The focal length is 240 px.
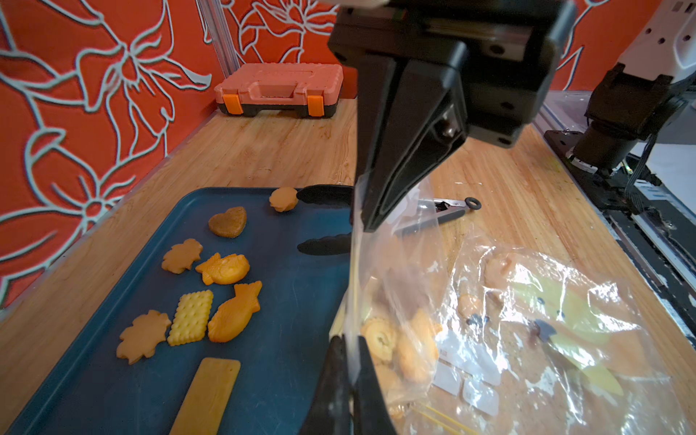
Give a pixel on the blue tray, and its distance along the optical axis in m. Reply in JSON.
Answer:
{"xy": [94, 396], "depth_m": 0.211}

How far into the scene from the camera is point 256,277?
0.931 feet

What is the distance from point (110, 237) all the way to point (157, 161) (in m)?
0.198

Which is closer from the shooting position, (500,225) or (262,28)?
(500,225)

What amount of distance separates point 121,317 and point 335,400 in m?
0.314

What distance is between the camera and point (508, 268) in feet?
0.947

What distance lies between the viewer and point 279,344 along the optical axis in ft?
0.767

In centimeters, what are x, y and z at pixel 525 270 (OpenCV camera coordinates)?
(20.2, 6.6, 28.4)

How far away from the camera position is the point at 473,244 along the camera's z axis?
0.313 m

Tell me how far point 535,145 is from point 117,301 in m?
0.672

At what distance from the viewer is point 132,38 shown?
42.4 cm

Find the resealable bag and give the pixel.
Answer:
(433,286)

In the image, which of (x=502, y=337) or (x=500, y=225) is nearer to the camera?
(x=502, y=337)

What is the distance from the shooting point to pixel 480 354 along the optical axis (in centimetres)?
22.9

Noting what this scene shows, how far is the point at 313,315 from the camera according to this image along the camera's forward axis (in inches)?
9.91

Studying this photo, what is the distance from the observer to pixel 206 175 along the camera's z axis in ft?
1.405

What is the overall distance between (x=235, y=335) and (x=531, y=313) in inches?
11.80

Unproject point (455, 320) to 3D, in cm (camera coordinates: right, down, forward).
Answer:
(10.6, 10.6, 25.1)

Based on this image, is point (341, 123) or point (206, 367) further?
point (341, 123)
